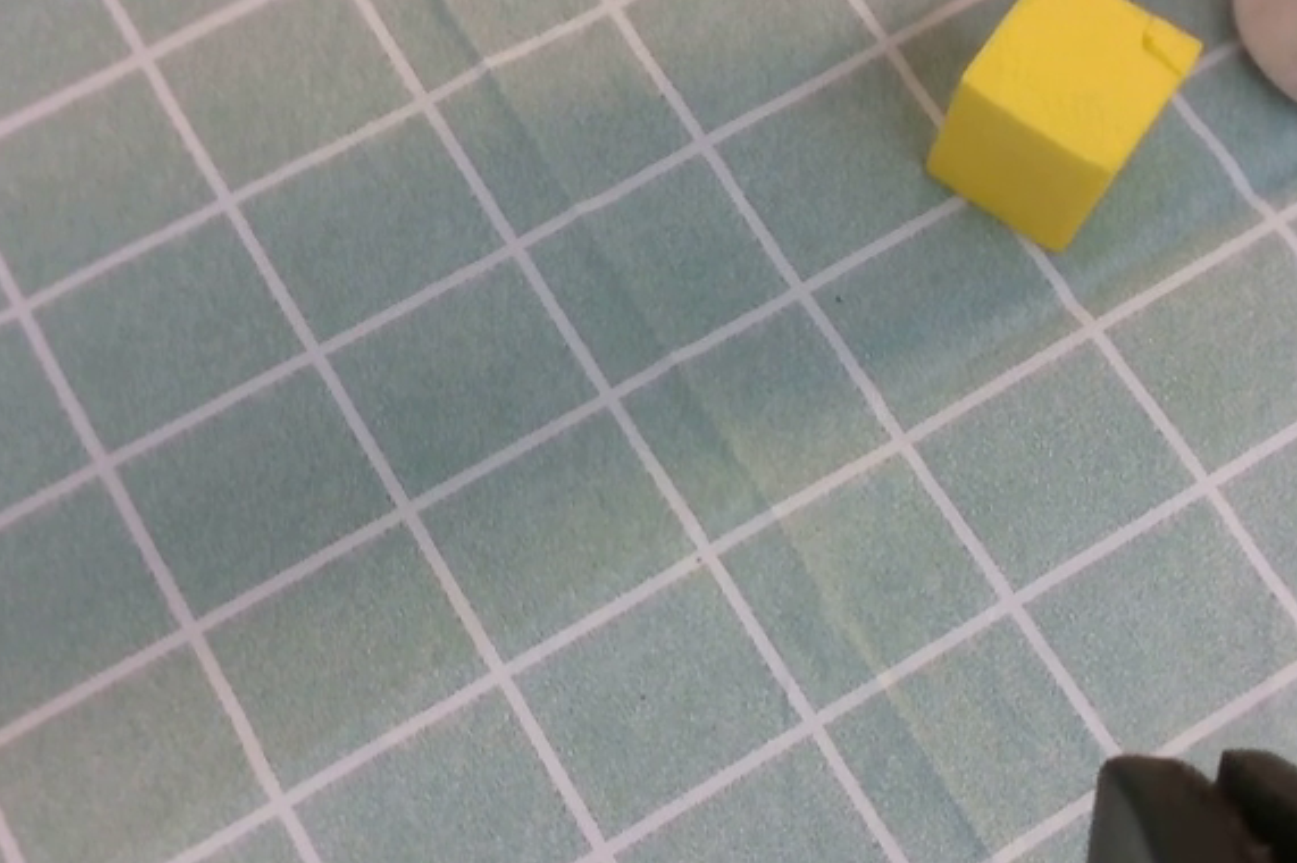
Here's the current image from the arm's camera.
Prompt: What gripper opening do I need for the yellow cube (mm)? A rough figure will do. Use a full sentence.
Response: The real-world width of the yellow cube is close to 35 millimeters.

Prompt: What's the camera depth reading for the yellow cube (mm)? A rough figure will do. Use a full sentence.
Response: The range from the camera to the yellow cube is 270 millimeters.

